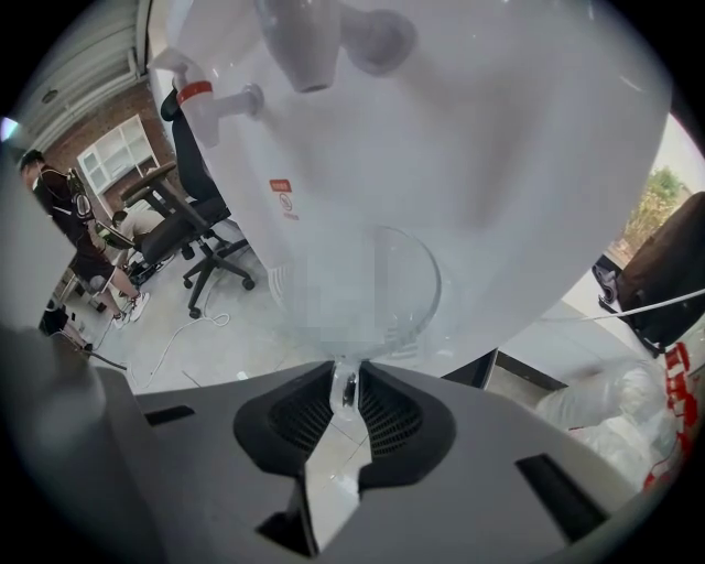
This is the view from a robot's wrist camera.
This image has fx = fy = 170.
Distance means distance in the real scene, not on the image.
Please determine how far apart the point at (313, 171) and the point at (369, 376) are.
135 millimetres
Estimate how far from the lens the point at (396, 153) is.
65 millimetres
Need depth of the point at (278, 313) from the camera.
749 millimetres
